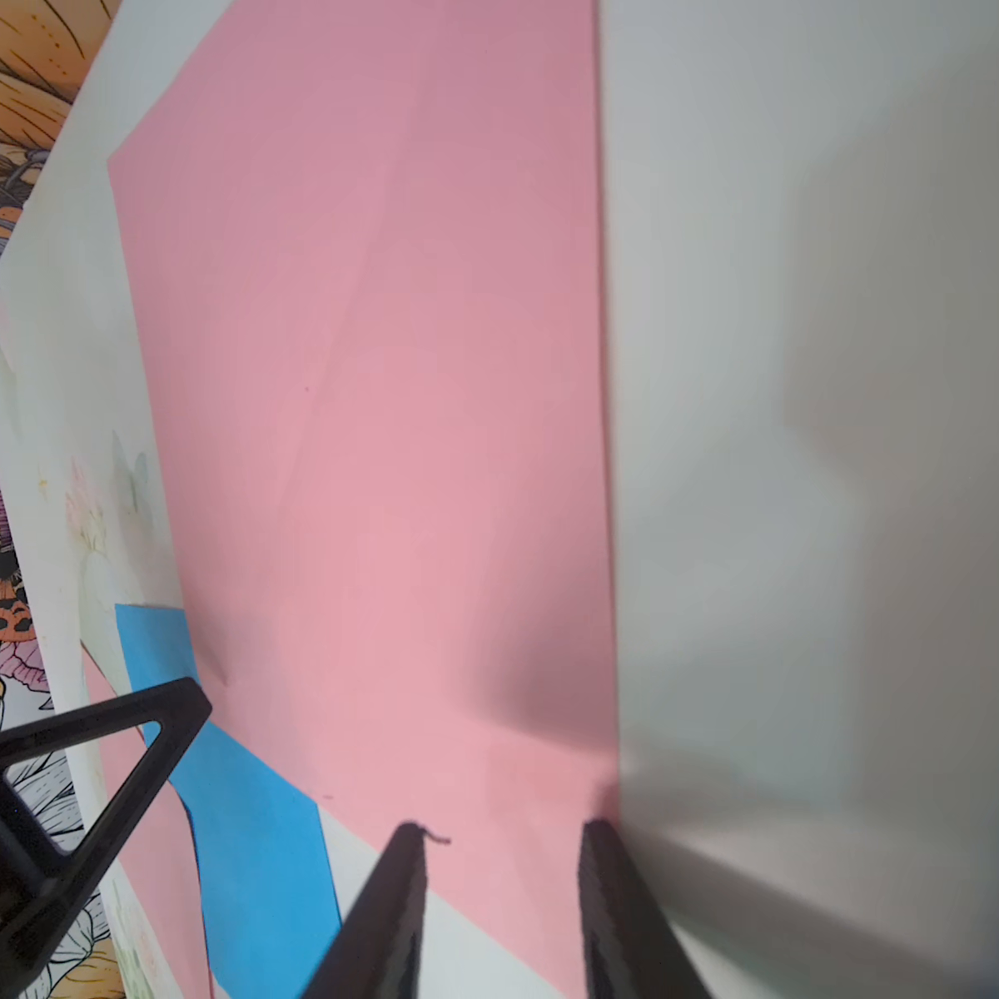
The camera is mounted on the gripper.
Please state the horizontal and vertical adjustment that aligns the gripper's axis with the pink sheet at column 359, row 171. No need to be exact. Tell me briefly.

It's 27 millimeters left and 95 millimeters up.

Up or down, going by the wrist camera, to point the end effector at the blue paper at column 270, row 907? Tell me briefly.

Down from the camera's view.

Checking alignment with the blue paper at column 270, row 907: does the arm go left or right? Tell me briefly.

That's left.

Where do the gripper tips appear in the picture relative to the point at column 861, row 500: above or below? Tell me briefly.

In the picture, the gripper tips are below the point at column 861, row 500.

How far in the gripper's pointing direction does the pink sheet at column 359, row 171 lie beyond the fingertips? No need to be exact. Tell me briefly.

Close to 53 millimeters.

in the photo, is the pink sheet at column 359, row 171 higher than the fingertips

Yes.

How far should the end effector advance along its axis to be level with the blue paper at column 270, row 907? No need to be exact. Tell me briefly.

73 millimeters.

